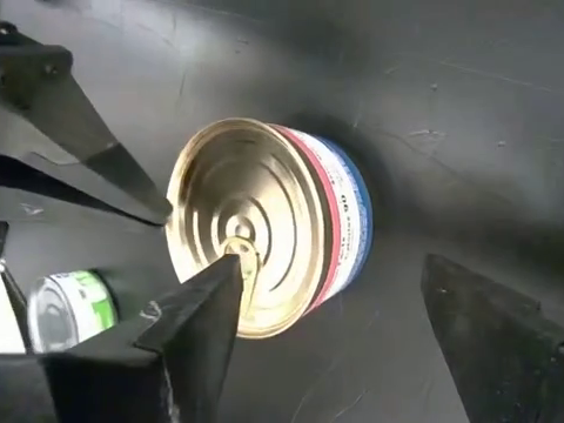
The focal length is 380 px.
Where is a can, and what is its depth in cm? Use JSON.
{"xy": [268, 194], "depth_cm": 14.0}
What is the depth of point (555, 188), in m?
0.126
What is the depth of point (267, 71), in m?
0.193
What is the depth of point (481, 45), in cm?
13.5
